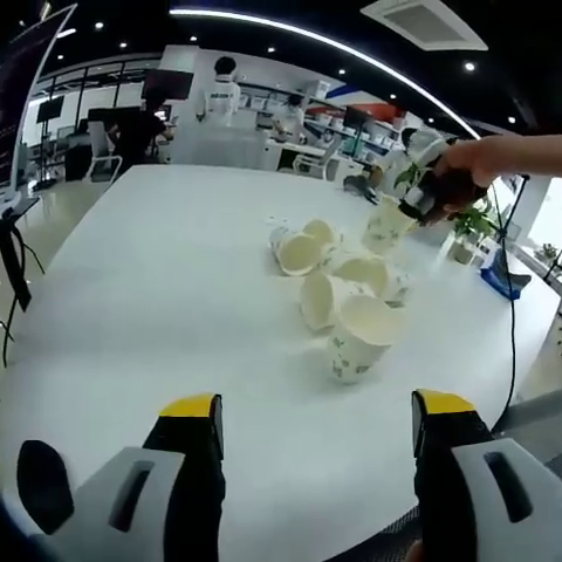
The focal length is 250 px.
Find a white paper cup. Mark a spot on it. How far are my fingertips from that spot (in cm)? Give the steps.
Where the fingertips would meet: pixel (310, 375), depth: about 12.4 cm
White paper cup: pixel (297, 251), depth: about 39.2 cm
Ahead = object depth - fingertip depth = 39.2 - 12.4 = 26.8 cm
Right of the fingertips: about -2.6 cm
Down from the fingertips: about -9.6 cm
Total distance = sqrt(ahead^2 + right^2 + down^2) = sqrt(26.8^2 + (-2.6)^2 + (-9.6)^2) = 28.6 cm
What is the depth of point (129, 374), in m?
0.19
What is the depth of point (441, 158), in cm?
31.8
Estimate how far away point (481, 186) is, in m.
0.29
